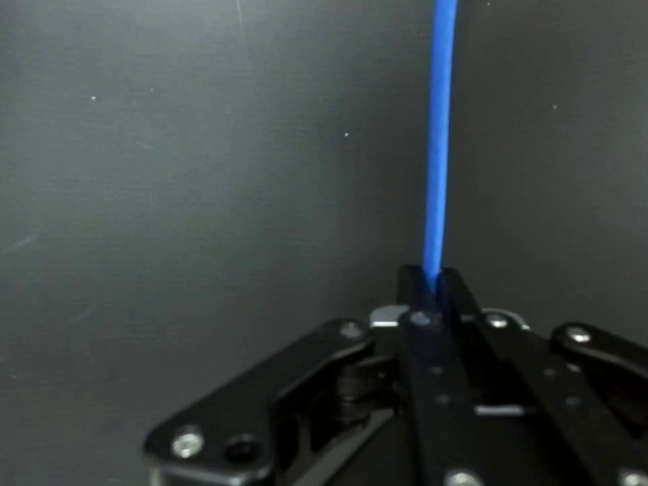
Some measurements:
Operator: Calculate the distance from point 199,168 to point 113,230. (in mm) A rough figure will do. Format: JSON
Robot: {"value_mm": 46}
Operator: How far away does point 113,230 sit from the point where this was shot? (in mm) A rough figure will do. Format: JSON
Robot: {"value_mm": 212}
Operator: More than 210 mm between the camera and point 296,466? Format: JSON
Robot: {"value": false}
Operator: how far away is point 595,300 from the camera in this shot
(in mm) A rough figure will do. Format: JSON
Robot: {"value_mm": 227}
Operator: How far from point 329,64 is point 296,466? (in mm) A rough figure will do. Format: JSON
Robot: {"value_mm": 143}
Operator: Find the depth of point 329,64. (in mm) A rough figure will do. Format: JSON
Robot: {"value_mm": 188}
